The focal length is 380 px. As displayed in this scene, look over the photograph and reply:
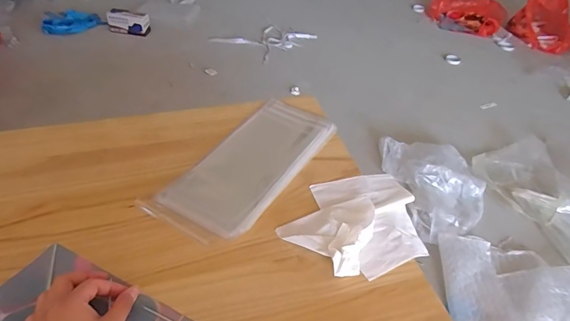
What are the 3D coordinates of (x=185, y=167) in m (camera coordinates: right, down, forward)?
(-0.172, 0.012, 0.653)

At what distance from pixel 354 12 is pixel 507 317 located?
201.2 centimetres

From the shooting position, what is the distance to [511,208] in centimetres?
131.7

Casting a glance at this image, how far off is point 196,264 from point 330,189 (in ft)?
0.820

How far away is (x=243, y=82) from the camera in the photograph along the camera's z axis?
5.911ft

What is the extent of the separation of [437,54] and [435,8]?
1.680 ft

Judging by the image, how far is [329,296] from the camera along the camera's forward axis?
19.81 inches

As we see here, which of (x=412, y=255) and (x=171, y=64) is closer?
(x=412, y=255)

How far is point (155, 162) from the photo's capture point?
25.68 inches

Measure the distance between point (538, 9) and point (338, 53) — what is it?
117.8 centimetres

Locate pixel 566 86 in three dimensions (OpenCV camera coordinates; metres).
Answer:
(1.338, -0.353, 1.801)

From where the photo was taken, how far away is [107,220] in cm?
57.1

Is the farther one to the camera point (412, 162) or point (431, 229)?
point (412, 162)

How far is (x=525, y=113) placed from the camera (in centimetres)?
173.1

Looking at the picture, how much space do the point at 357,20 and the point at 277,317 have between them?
2232 millimetres

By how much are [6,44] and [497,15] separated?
108.24 inches

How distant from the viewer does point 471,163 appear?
4.682 feet

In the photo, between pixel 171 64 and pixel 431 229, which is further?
pixel 171 64

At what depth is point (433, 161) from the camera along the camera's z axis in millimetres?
1326

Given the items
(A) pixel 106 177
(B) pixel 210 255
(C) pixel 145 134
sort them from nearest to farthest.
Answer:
(B) pixel 210 255 < (A) pixel 106 177 < (C) pixel 145 134

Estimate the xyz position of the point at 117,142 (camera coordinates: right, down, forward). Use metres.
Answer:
(-0.301, -0.033, 0.682)

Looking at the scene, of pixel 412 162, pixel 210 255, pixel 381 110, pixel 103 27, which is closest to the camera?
pixel 210 255

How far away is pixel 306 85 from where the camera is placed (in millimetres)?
1884
